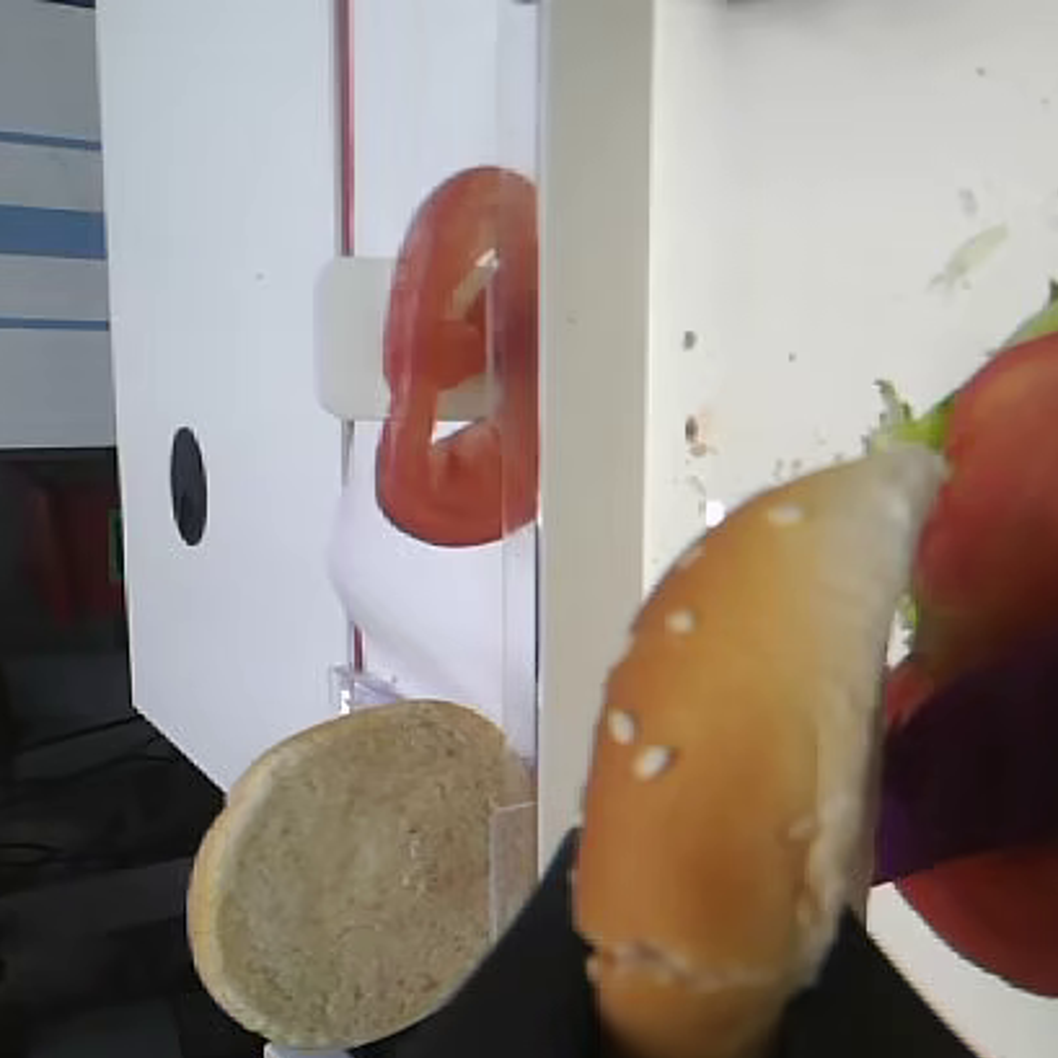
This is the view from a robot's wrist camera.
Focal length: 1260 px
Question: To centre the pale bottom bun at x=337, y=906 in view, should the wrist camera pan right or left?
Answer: left

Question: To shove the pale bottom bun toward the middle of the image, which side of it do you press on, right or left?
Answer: left

